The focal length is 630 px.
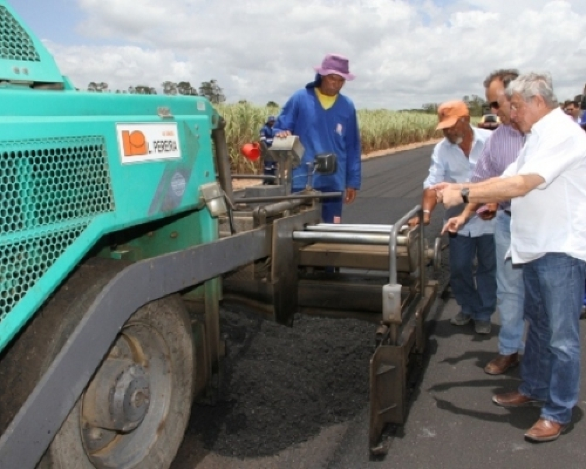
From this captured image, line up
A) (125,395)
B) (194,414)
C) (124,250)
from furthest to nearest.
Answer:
(194,414) → (124,250) → (125,395)

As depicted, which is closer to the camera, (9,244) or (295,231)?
(9,244)

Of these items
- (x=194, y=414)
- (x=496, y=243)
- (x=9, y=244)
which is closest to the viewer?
(x=9, y=244)

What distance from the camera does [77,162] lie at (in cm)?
205

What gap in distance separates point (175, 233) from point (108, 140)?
82cm

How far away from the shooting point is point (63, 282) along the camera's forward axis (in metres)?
2.25

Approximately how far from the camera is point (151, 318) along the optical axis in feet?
8.50

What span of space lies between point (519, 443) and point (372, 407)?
0.89 meters

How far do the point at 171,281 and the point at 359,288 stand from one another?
75.9 inches

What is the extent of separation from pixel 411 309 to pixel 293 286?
2.40 feet

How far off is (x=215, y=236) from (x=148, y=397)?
796mm

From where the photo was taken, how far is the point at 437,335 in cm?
491

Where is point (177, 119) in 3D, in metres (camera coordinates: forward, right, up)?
(2.58, -0.47, 0.47)

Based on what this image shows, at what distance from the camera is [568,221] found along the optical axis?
321 cm

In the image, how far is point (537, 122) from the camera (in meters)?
3.23

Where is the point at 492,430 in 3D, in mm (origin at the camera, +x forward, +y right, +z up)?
(3455, 1090, -1071)

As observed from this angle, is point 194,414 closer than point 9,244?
No

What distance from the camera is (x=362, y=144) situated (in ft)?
94.3

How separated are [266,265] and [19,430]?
203 centimetres

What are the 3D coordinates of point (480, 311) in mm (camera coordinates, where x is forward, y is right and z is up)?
(5004, 1486, -605)

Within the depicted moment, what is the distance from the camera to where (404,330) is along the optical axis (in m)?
3.49

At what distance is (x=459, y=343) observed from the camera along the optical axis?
4734 mm
